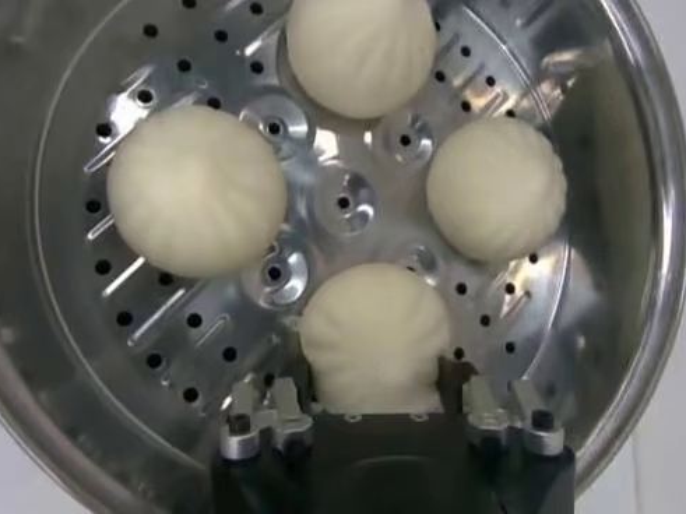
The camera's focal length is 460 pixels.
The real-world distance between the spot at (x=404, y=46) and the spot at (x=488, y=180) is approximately 72 millimetres.
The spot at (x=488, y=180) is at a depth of 216 millimetres.
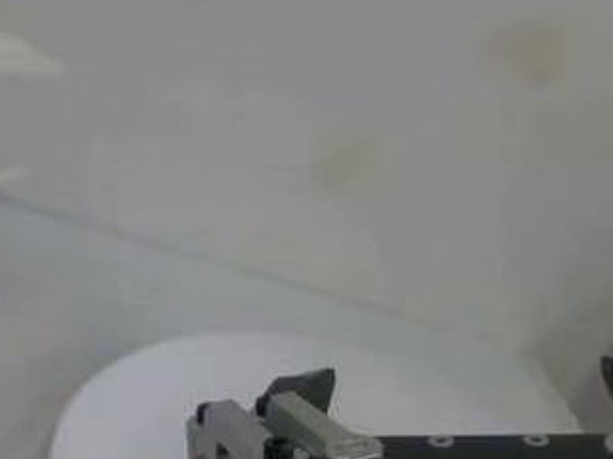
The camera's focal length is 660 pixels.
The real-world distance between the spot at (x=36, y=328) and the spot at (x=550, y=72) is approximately 529 millimetres.
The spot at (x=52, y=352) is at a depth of 484 millimetres.
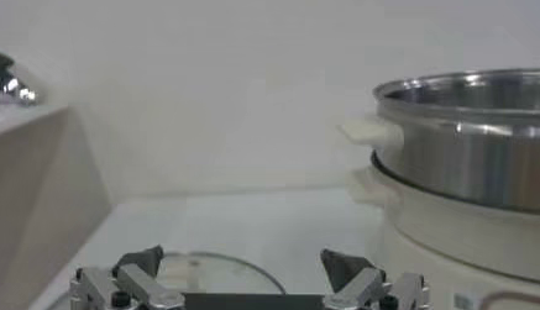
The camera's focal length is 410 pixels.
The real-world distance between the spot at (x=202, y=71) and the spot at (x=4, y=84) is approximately 360 millimetres.
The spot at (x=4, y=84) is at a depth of 689 millimetres.
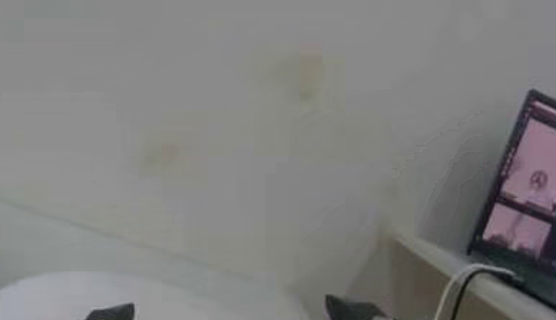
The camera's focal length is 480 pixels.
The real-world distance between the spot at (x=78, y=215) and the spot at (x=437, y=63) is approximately 596 millimetres.
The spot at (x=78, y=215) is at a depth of 669 millimetres.
